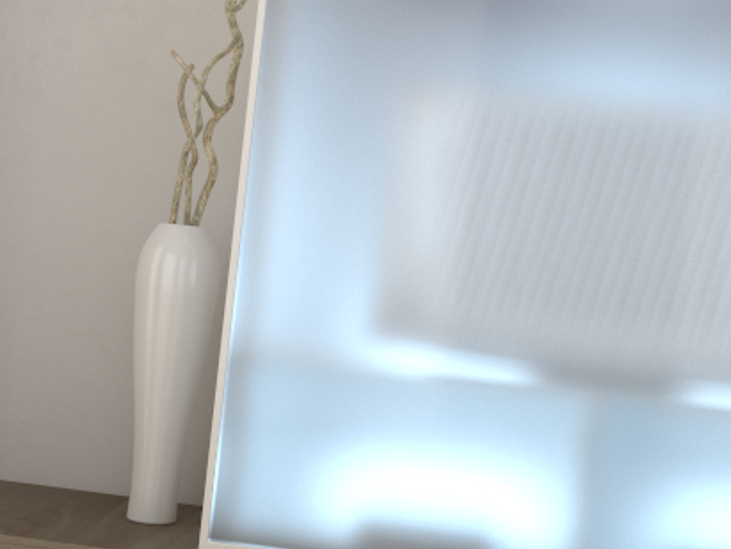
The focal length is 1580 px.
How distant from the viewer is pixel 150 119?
165 inches

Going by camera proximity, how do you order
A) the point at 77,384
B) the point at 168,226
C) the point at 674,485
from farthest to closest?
the point at 77,384 → the point at 168,226 → the point at 674,485

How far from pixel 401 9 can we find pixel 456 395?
2.76ft

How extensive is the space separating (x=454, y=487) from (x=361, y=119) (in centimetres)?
82

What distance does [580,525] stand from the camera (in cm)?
333

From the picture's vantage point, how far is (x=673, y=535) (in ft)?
10.8

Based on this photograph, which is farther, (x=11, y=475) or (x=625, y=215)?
(x=11, y=475)

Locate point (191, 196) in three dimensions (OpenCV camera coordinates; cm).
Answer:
(-43, -19, 390)

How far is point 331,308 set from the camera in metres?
3.42

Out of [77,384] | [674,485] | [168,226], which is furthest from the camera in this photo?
[77,384]

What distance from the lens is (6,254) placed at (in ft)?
13.9

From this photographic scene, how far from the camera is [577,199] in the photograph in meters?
3.34

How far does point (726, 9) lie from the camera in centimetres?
329

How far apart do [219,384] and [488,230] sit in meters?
0.68

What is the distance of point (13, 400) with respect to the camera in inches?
167

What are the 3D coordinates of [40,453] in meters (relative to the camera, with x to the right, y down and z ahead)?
(-0.86, 0.48, 4.23)

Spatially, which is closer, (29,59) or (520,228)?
(520,228)

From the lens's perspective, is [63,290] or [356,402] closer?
[356,402]

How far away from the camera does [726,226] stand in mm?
3289

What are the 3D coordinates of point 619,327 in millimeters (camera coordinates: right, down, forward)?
(538, 113, 3322)

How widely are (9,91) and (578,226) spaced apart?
1.73 meters

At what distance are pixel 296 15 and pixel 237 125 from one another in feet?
2.49

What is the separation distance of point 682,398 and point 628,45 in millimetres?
756
